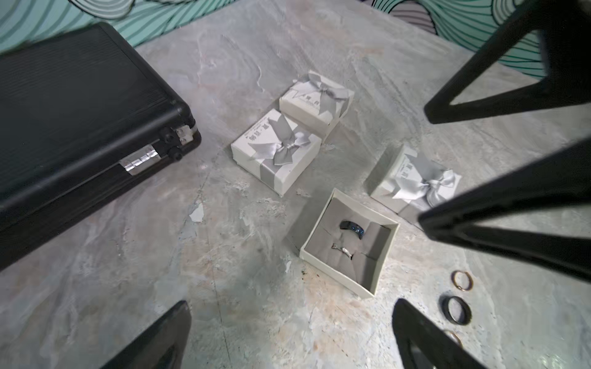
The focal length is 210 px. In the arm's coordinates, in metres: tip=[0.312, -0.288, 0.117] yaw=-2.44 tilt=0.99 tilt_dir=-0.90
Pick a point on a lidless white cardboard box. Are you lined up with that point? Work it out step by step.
Lidless white cardboard box: pixel (335, 276)
Spot straight below the gripper: (287, 310)
Error right in the picture ≈ 0.045 m
Error up in the picture ≈ 0.025 m
Picture right, in the arm's axes = (cos(yaw), sin(yaw)) = (cos(-2.44), sin(-2.44)) = (-0.764, -0.645)
Picture up, in the arm's axes = (-sin(yaw), cos(yaw)) = (0.645, -0.764)
Move = error right × picture right + error up × picture up = 0.045 × (-0.764, -0.645) + 0.025 × (0.645, -0.764) = (-0.018, -0.048) m
Target = tip + move = (0.312, -0.288) + (-0.018, -0.048) = (0.294, -0.336) m
Distance to move = √((-0.018)² + (-0.048)²) = 0.051 m
Lined up (within 0.02 m)? 0.051 ≥ 0.02, so no
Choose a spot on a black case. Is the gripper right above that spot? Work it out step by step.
Black case: pixel (80, 111)
Spot straight below the gripper: (287, 310)
Error right in the picture ≈ -0.208 m
Error up in the picture ≈ 0.160 m
Picture right, in the arm's axes = (cos(yaw), sin(yaw)) = (cos(-2.44), sin(-2.44)) = (-0.764, -0.645)
Picture up, in the arm's axes = (-sin(yaw), cos(yaw)) = (0.645, -0.764)
Move = error right × picture right + error up × picture up = -0.208 × (-0.764, -0.645) + 0.160 × (0.645, -0.764) = (0.262, 0.012) m
Target = tip + move = (0.312, -0.288) + (0.262, 0.012) = (0.574, -0.276) m
Distance to move = √(0.262² + 0.012²) = 0.262 m
Lined up (within 0.02 m)? 0.262 ≥ 0.02, so no
